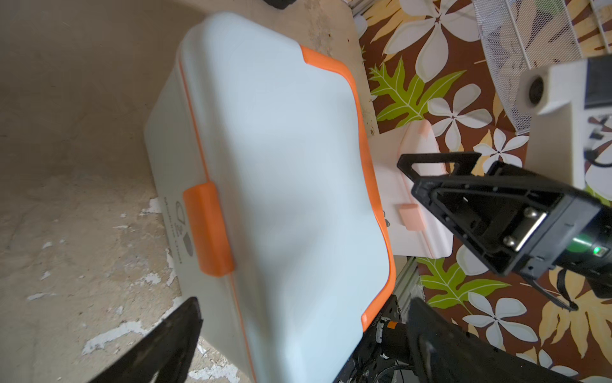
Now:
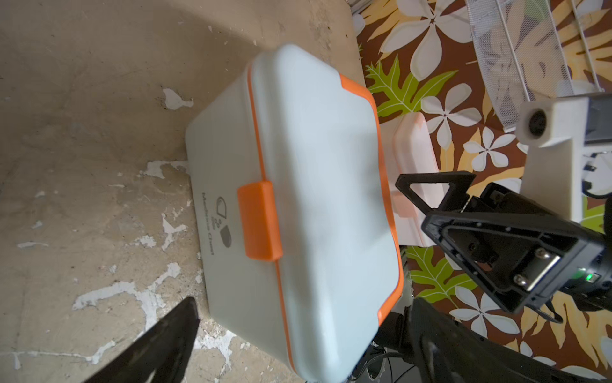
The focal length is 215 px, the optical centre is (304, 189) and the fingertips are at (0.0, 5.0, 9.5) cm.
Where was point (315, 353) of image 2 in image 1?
out of view
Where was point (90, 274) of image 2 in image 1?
[98, 318]
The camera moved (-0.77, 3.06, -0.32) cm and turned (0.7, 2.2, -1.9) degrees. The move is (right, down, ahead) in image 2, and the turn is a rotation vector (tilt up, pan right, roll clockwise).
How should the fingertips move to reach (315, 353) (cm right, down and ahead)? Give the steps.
In image 1: out of view, so can't triangulate
Estimated depth ≈ 12.6 cm
Right of the camera ≈ 0.6 cm
Down from the camera ≈ 9.1 cm
Offset = (right, down, depth) - fingertips = (0.6, 9.1, 12.6) - (0.0, 5.0, 9.5) = (0.6, 4.1, 3.1) cm
Between the fingers? no
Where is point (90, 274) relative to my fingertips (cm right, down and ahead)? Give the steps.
In image 1: (98, 318)
Lens distortion: small
With the camera's turn undone = (98, 318) rotated by (-0.7, -2.2, 1.9) degrees = (75, 319)
Disparity in y = 319 - 274 = 45 px
Pixels from centre = 319 - 189 = 130 px
Depth = (focal length * move down - pixels from centre * move ahead) / disparity = (215 * 3.06 - 130 * (-0.32)) / 45 = (657.9 - (-41.6)) / 45 = 699.5 / 45 = 15.5 cm
Right of the camera ≈ -15.5 cm
Down from the camera ≈ 5.9 cm
Offset = (right, down, depth) - fingertips = (-15.5, 5.9, 15.5) - (0.0, 5.0, 9.5) = (-15.5, 0.9, 6.0) cm
Between the fingers? no
